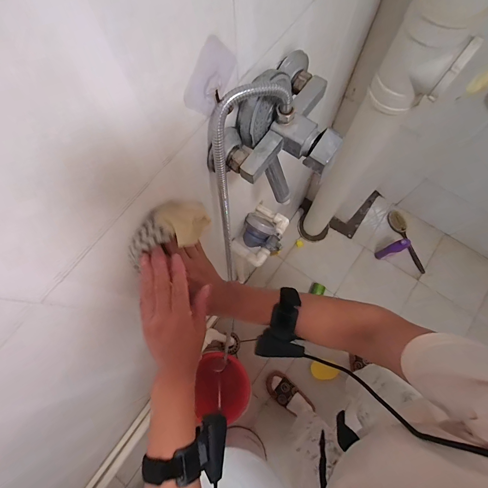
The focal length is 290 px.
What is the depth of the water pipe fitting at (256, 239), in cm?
72.6
